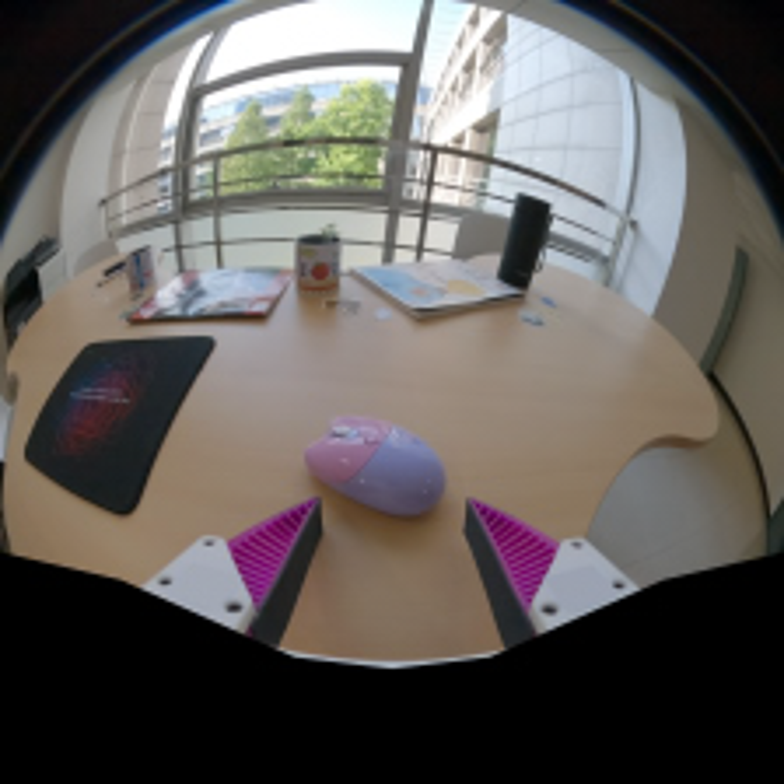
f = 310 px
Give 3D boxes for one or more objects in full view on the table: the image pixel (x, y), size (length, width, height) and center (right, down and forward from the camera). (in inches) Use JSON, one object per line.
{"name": "pink and purple computer mouse", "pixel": [372, 463], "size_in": [3.6, 2.3, 1.4], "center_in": [-0.4, 2.2, 8.2]}

